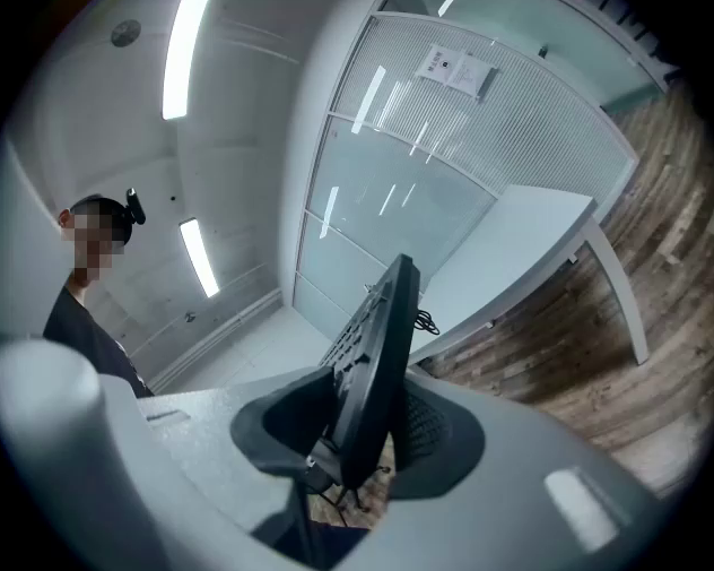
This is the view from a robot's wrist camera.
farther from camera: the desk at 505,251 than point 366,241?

No.

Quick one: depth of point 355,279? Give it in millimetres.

2085 millimetres.

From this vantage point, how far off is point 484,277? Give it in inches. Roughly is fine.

21 inches.

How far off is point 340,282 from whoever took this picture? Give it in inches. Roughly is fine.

89 inches.

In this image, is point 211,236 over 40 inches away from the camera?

Yes.

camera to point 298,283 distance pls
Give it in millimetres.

2846 millimetres.

